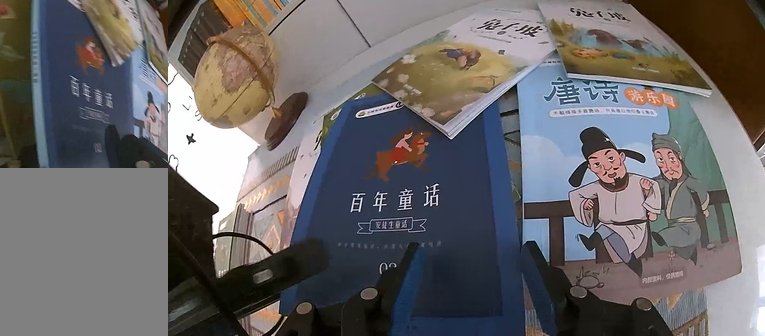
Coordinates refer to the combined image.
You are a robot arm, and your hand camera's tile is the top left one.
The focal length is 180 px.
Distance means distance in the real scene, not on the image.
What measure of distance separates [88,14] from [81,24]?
2.6cm

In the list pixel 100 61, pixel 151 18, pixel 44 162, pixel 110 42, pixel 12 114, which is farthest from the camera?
pixel 151 18

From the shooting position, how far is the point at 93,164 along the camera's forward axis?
5.47 inches

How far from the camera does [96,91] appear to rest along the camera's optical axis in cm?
16.8

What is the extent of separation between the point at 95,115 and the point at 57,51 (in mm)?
64

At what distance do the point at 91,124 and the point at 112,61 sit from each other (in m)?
0.09

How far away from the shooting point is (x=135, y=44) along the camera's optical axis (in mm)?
277

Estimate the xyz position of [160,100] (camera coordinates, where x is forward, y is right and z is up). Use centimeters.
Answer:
(31.4, 13.8, -3.0)

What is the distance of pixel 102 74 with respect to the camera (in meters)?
0.19

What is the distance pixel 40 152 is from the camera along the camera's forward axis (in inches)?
3.53

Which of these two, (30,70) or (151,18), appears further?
(151,18)

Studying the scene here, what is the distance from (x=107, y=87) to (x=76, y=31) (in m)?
0.07

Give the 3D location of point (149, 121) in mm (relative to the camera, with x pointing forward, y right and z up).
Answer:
(264, 100, -57)

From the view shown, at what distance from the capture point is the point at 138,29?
1.030 feet

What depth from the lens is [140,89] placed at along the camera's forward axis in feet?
0.85

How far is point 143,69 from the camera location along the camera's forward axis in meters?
0.29

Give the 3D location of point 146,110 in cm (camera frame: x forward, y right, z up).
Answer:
(26.2, 9.4, -4.0)

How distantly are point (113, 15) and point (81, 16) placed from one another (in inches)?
3.27

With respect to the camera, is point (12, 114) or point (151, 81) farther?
point (151, 81)

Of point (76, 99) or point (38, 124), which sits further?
point (76, 99)

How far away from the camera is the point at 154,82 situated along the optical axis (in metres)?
0.31

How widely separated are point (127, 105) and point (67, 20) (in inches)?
4.79

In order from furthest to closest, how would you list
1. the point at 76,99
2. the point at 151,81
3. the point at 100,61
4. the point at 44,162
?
the point at 151,81 > the point at 100,61 > the point at 76,99 > the point at 44,162
